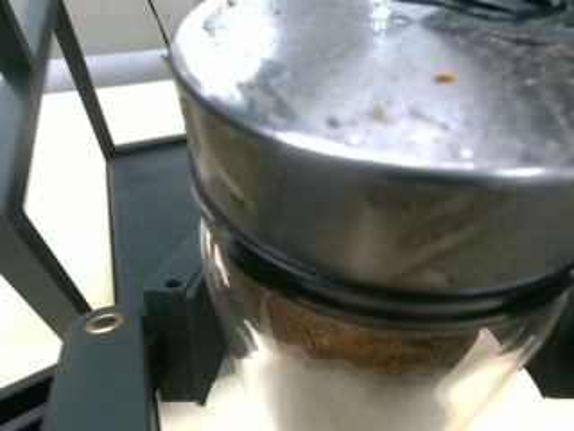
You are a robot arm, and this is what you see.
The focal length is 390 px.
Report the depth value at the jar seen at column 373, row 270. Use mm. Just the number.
51
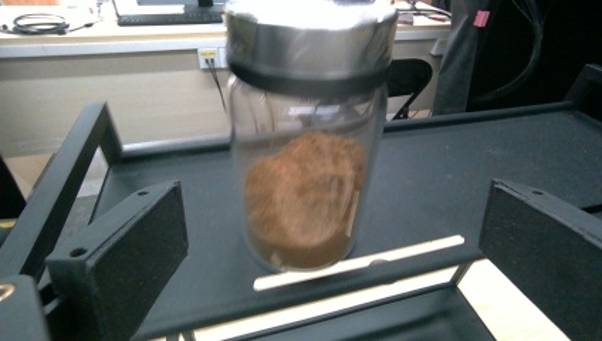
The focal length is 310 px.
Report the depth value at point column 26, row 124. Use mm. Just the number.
1350
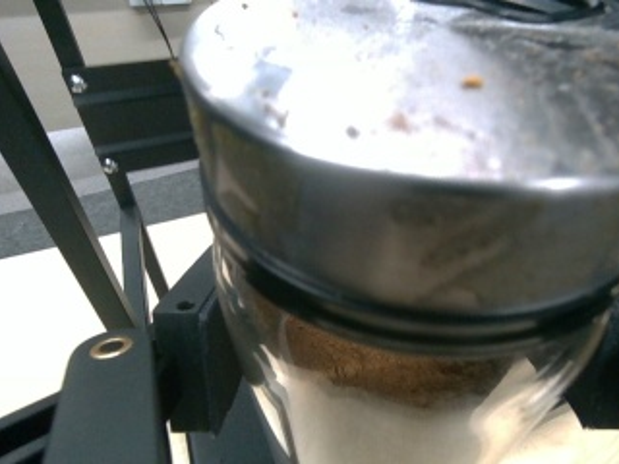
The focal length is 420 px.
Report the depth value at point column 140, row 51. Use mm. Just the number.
1356
